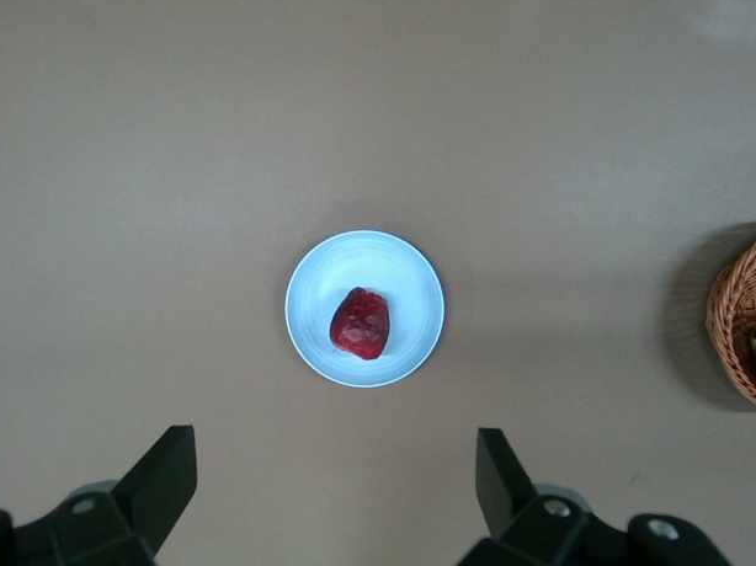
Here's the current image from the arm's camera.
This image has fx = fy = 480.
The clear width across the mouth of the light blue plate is 181mm.
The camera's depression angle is 84 deg.
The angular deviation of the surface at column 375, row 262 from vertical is 86 deg.
